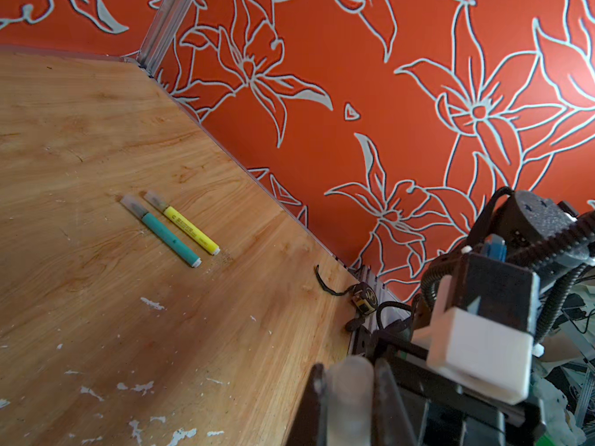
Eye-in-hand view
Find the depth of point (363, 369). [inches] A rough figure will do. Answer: 3 inches
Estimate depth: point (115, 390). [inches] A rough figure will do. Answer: 13 inches
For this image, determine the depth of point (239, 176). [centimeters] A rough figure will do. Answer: 69 centimeters
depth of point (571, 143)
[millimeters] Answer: 545 millimeters
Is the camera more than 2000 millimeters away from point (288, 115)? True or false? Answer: false
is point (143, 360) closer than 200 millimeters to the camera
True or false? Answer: false
